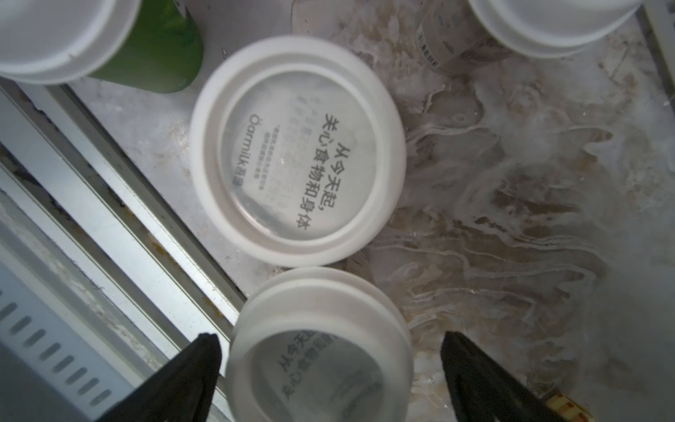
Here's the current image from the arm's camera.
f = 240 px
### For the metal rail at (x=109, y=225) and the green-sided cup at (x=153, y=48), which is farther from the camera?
The metal rail

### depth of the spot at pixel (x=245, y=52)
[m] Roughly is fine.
0.06m

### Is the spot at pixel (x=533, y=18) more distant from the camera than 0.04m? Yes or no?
Yes

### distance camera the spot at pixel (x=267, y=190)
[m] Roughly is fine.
0.08m

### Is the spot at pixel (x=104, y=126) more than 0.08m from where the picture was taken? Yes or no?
Yes

